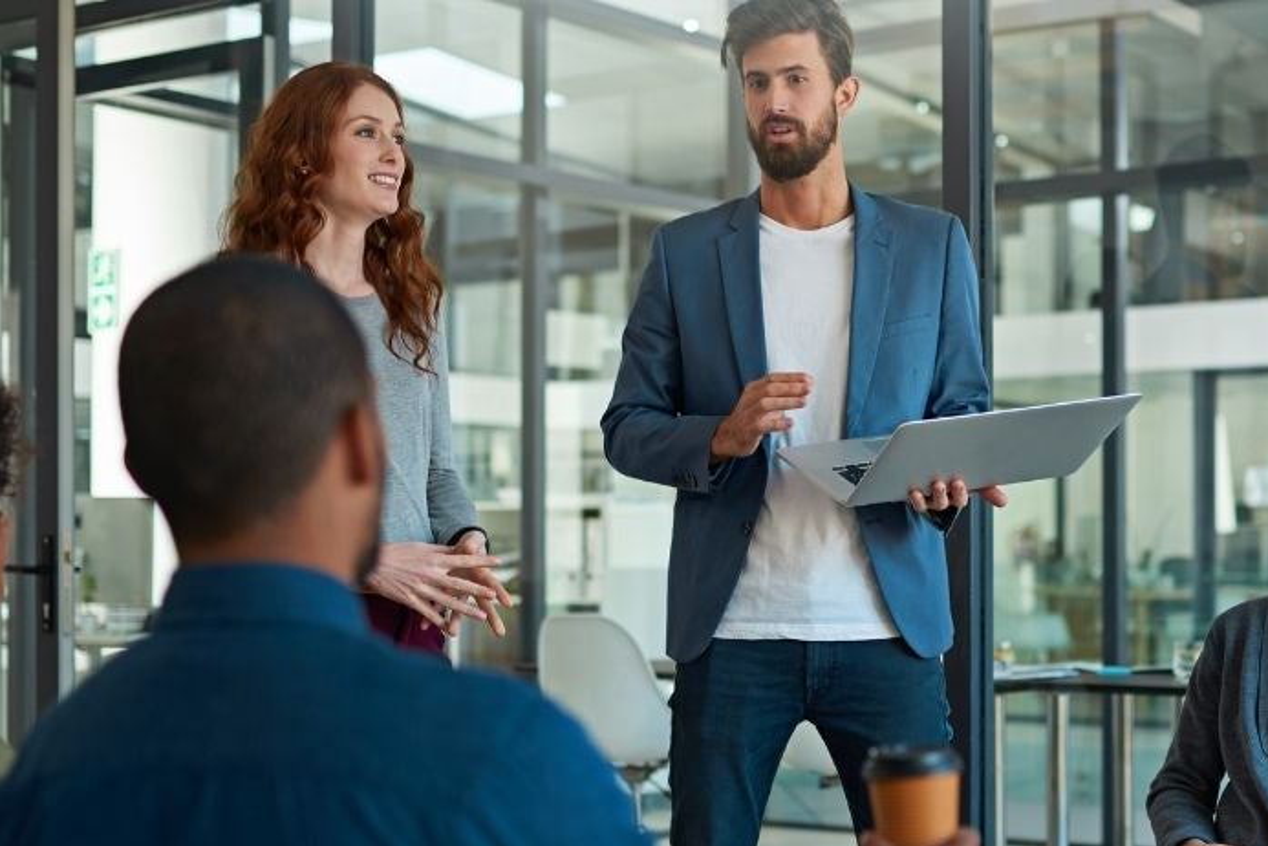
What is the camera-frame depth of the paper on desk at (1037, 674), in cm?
431.2
